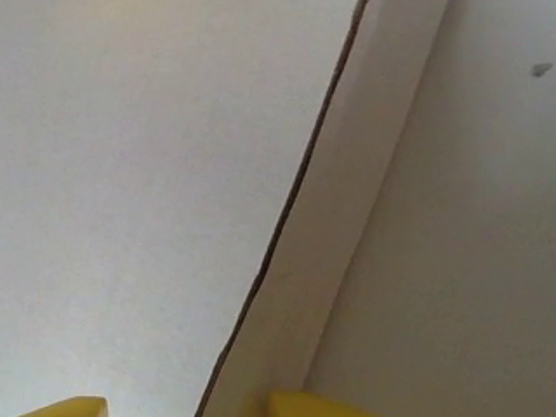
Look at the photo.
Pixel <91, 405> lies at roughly 8.4cm from the camera.
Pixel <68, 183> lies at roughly 13.5cm from the camera.
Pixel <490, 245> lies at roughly 9.9cm from the camera.
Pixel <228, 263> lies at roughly 11.6cm from the camera.
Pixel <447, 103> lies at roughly 10.4cm from the camera.
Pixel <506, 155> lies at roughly 10.0cm from the camera.
